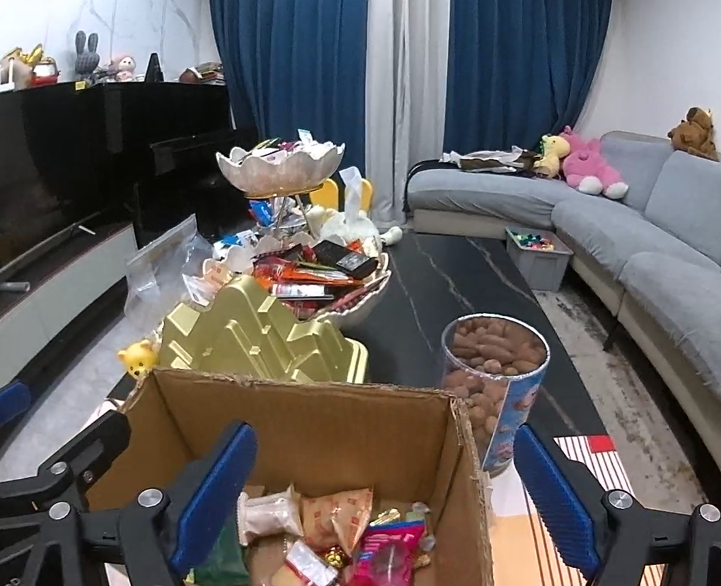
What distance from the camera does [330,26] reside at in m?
1.99

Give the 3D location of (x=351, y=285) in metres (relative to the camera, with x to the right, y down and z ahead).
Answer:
(-0.011, -0.009, 0.452)

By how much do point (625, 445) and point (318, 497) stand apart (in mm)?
916

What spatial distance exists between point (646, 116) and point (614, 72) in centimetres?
55.0

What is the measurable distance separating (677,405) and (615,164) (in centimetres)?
167.5

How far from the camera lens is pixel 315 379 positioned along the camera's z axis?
27.4cm

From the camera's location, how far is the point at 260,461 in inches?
10.83

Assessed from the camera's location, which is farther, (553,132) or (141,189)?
(553,132)

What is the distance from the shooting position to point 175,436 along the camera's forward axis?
26.5 centimetres

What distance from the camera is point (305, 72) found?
2140 millimetres

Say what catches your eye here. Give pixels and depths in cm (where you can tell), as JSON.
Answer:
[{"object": "pink packet", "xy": [385, 561], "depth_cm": 21.6}, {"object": "grey sofa", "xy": [701, 268]}, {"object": "white Cheese Ball packet", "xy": [268, 514], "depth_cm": 24.4}, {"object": "open cardboard box", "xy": [320, 420], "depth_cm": 23.9}]

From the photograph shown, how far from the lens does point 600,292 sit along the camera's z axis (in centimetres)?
118.2

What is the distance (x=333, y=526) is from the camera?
237mm

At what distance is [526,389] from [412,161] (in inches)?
94.41

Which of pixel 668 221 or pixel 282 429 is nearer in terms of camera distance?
pixel 282 429

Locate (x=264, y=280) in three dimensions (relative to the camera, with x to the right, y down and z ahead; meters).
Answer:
(-0.130, -0.018, 0.478)

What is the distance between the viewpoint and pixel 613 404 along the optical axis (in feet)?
2.84

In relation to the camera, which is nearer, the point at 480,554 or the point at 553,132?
the point at 480,554
